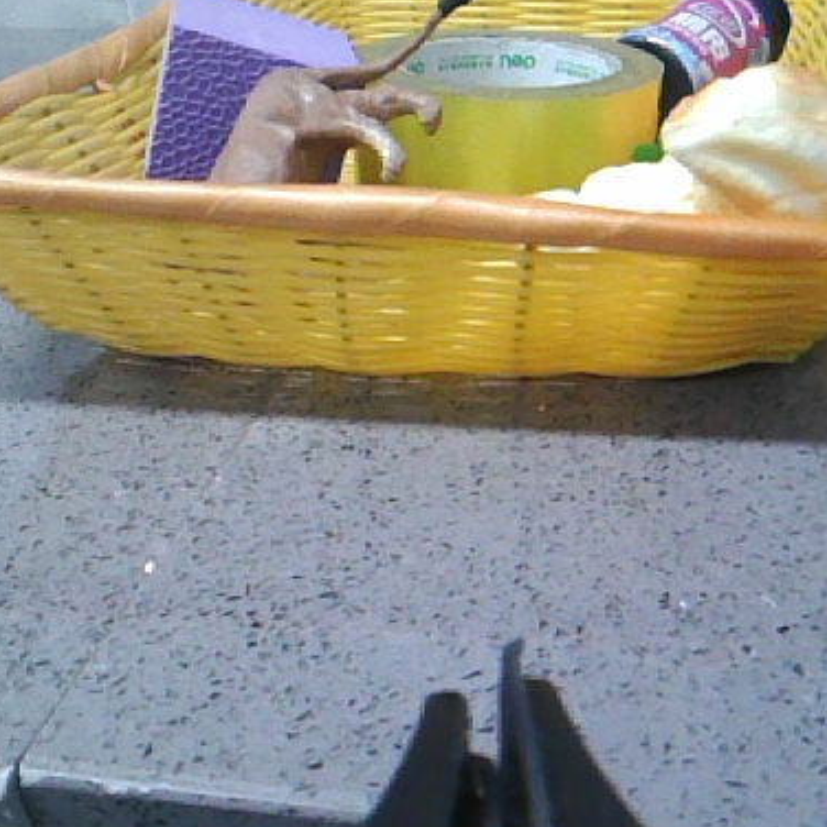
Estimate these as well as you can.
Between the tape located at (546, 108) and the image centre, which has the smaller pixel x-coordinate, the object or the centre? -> The centre
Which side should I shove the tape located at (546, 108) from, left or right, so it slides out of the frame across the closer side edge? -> Left
